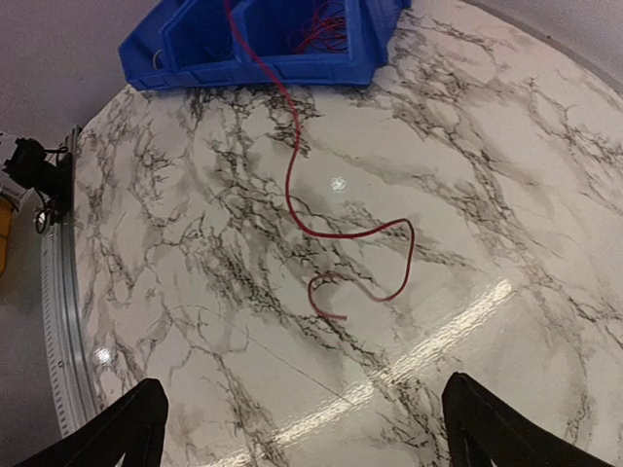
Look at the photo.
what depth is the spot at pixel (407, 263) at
261 mm
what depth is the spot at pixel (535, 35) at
293 mm
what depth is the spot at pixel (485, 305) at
223 mm
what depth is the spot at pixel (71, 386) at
361 mm
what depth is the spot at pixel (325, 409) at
239 mm
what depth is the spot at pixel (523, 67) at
284 mm
